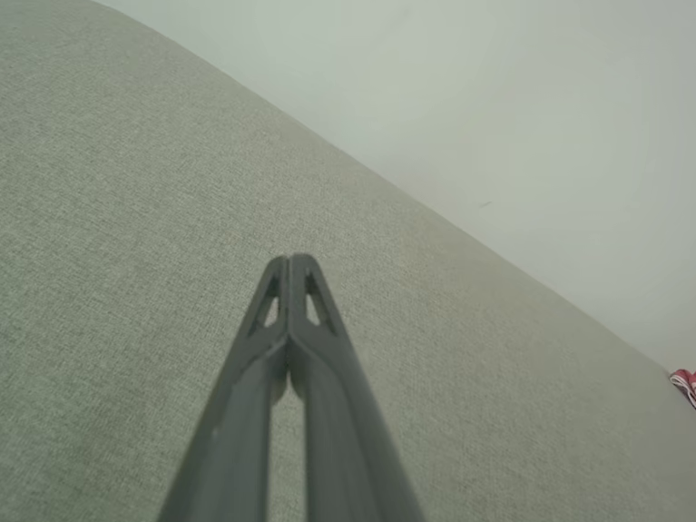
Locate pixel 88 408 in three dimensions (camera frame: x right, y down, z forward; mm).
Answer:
(-102, 59, 161)

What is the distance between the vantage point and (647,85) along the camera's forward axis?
62.7cm

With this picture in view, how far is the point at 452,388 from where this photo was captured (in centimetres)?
29.8

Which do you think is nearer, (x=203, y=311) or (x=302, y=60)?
(x=203, y=311)

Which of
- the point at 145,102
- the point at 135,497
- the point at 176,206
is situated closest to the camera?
the point at 135,497

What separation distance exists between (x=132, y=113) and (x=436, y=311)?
0.265 m

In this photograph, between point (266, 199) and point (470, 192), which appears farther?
point (470, 192)

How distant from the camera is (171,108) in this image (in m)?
0.325

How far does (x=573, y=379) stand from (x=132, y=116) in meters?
0.414

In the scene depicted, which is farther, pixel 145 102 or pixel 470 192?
pixel 470 192

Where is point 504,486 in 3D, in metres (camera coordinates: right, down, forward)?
(0.090, 0.131, 0.270)

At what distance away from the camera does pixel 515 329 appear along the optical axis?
40.8cm

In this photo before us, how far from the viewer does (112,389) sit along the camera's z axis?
17.1 cm

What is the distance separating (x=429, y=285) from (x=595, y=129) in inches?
17.71

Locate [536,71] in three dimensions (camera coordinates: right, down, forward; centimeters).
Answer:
(24.8, -25.3, 61.9)

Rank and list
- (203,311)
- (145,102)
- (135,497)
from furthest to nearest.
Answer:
(145,102), (203,311), (135,497)

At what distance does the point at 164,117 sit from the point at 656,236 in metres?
0.751

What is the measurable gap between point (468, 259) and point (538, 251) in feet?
1.154

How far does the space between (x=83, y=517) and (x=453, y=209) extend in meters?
0.661

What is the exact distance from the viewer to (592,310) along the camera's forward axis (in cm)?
82.2

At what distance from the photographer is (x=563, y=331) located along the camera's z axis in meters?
0.489

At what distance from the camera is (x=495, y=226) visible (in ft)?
2.437

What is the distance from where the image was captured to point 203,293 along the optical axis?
22.6 cm
